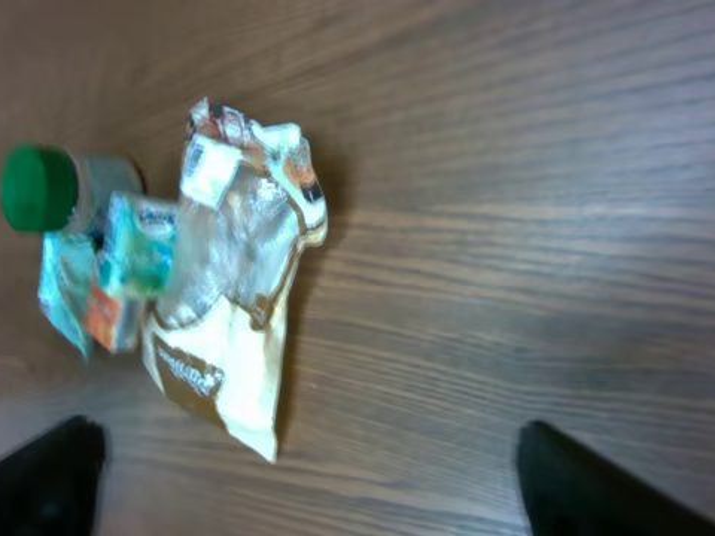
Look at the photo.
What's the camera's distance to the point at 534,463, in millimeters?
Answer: It's roughly 91 mm from the lens.
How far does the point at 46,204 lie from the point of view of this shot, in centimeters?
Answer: The camera is 31.7 cm from the point at 46,204.
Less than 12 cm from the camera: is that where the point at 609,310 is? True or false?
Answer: false
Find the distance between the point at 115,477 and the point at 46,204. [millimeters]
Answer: It's about 262 mm.
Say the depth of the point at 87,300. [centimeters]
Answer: Depth: 39.6 cm.
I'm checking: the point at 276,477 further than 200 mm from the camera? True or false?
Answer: true
